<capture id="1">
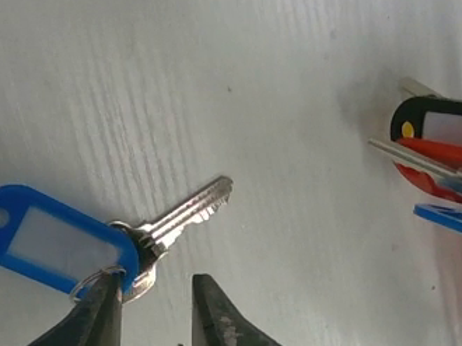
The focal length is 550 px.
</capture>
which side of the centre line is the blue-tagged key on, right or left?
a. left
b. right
a
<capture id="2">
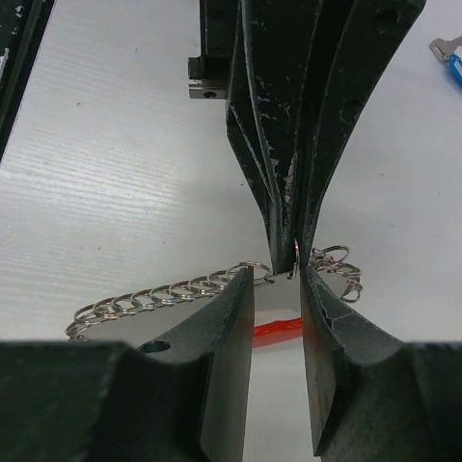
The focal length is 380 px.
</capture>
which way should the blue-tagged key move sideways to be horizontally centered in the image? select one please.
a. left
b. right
a
